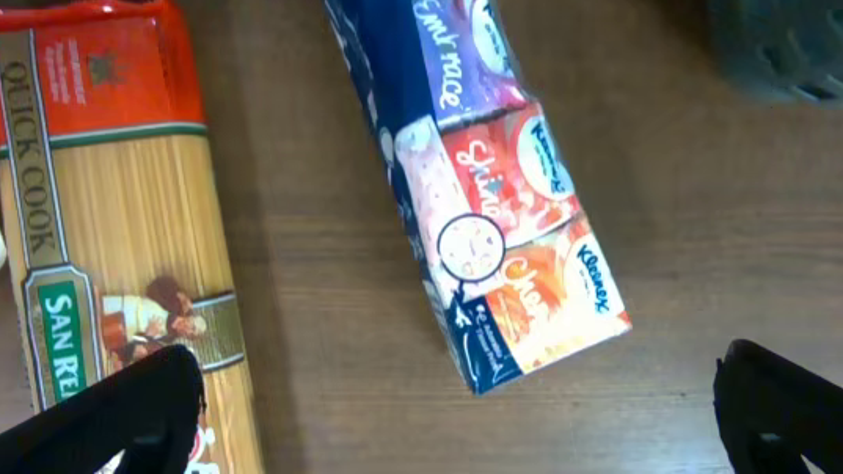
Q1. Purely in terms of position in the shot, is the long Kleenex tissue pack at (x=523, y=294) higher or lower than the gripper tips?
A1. higher

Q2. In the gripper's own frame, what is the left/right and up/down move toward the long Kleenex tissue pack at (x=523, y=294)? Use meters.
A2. right: 0.022 / down: 0.054

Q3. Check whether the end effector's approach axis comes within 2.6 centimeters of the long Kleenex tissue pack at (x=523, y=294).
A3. no

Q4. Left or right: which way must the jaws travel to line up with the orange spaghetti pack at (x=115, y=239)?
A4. left

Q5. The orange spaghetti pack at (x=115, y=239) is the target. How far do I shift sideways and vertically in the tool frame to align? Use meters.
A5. left: 0.148 / down: 0.038

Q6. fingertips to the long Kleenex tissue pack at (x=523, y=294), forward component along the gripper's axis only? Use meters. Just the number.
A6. 0.095

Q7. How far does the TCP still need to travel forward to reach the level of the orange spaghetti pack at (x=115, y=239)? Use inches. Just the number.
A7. 4.3

